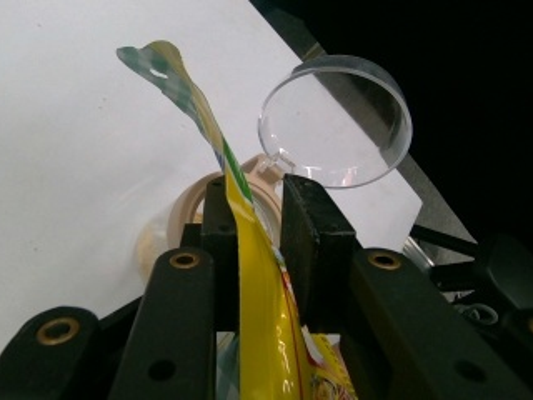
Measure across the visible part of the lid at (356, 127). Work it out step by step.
Real size ≈ 7.7 cm
Endpoints: (270, 94), (409, 147)
Size in pixels = √((409 − 270)² + (147 − 94)²) = 149 px
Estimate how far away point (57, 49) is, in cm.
28.9
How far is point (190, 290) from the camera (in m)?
0.07
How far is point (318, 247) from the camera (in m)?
0.08
